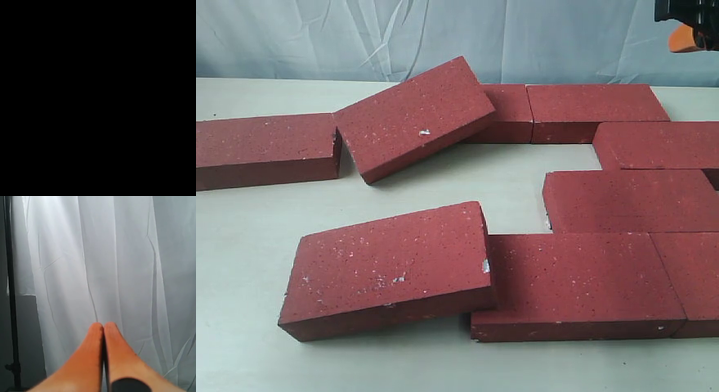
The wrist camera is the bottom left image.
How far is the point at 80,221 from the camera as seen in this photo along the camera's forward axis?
639mm

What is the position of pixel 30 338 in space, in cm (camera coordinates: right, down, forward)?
(-24.6, 16.1, 74.5)

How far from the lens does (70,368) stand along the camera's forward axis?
74 millimetres

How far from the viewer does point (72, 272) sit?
0.68 meters

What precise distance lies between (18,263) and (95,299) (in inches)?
11.58

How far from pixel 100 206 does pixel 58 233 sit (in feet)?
0.53

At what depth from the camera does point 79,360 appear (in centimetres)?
7.9

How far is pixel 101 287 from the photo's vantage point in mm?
672

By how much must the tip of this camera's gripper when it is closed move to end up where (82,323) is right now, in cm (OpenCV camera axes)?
(-5.8, 7.5, 57.8)

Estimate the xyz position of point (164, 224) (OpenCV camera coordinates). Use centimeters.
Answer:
(20.7, -21.8, 62.2)

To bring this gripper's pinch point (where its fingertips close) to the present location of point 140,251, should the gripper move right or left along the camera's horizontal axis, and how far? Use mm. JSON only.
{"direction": "right", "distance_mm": 133}

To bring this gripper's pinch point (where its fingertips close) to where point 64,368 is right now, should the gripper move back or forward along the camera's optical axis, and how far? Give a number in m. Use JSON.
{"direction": "back", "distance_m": 0.049}

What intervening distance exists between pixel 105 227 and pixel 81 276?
7.06 inches

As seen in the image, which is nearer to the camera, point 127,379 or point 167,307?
point 127,379

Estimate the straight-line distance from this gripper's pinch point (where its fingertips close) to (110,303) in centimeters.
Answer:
55.8

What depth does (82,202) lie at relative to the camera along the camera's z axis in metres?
0.63

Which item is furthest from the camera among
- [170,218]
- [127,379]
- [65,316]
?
[65,316]

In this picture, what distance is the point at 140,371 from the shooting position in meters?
0.07

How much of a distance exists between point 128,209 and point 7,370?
0.72 meters

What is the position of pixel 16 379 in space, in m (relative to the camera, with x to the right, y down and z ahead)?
(-0.303, 0.316, 0.774)

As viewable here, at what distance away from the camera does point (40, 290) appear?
27.64 inches

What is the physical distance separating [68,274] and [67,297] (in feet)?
0.27

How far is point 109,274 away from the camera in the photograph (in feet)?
2.17

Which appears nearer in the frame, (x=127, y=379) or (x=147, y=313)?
(x=127, y=379)

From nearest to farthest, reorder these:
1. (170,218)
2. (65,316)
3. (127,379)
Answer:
(127,379), (170,218), (65,316)

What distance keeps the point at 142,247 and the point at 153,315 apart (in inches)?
8.80
